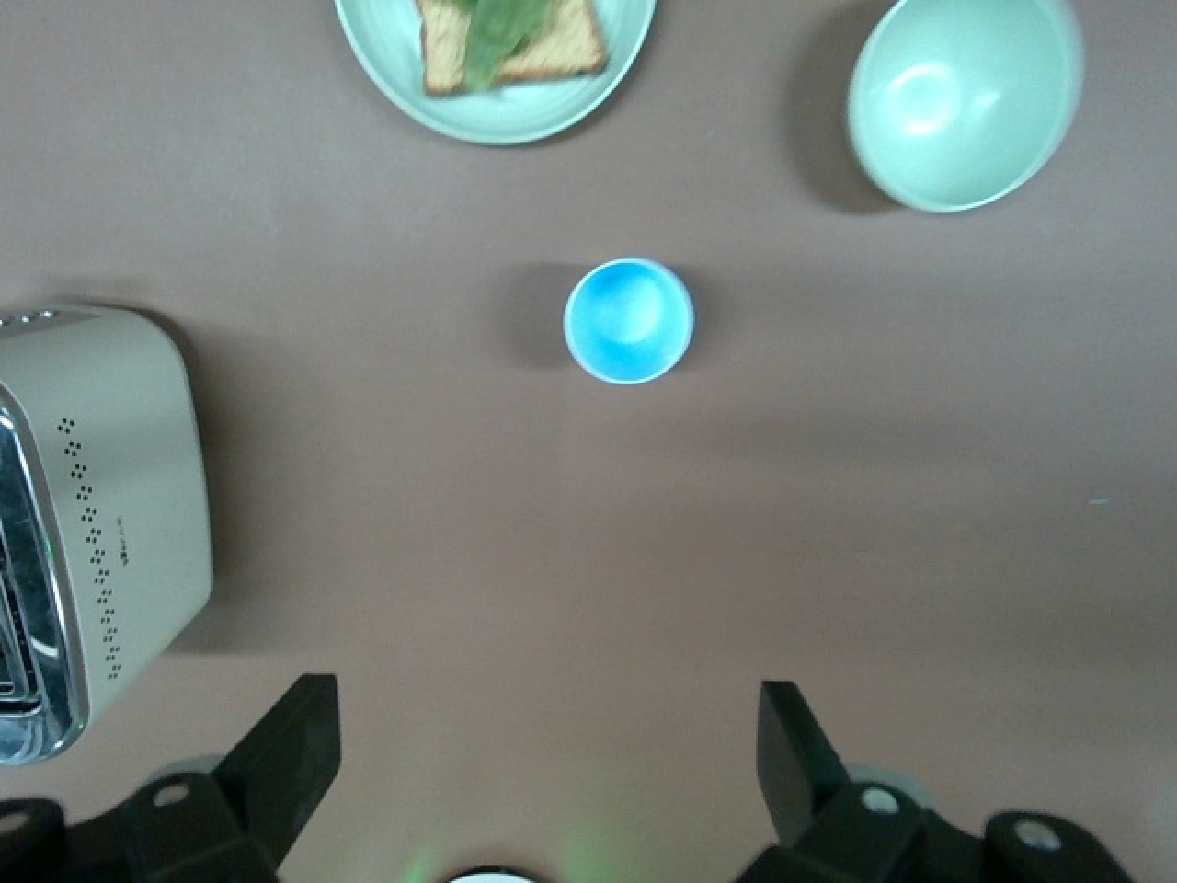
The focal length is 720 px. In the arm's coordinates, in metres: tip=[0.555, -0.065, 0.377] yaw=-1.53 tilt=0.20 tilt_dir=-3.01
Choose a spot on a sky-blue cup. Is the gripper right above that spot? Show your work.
Sky-blue cup: pixel (628, 313)
Going straight down, the gripper lands at: (570, 388)
Offset right in the image ≈ 0.042 m
Offset up in the image ≈ 0.056 m
Image right, in the arm's axes = (cos(yaw), sin(yaw)) = (cos(-1.53), sin(-1.53)) = (0.041, -0.999)
Image up, in the arm's axes = (-sin(yaw), cos(yaw)) = (0.999, 0.041)
Move = offset right × image right + offset up × image up = 0.042 × (0.041, -0.999) + 0.056 × (0.999, 0.041) = (0.058, -0.040) m
New position = tip + move = (0.555, -0.065) + (0.058, -0.040) = (0.613, -0.105) m
Length of the move = √(0.058² + (-0.040)²) = 0.070 m
Lined up (within 0.02 m)? 0.070 ≥ 0.02, so no
